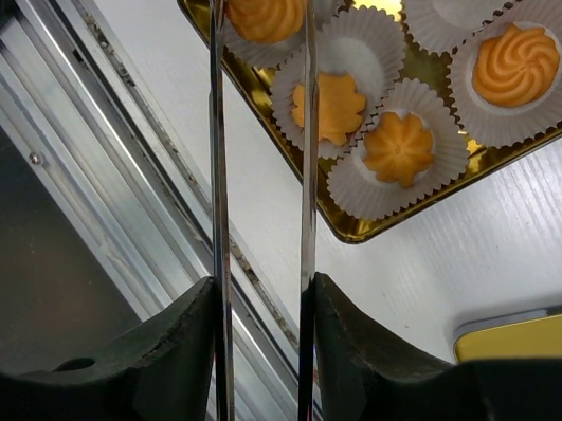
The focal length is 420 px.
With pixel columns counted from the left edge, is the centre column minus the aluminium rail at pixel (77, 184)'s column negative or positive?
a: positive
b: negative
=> a
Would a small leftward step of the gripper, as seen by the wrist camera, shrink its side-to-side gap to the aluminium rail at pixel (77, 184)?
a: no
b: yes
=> b
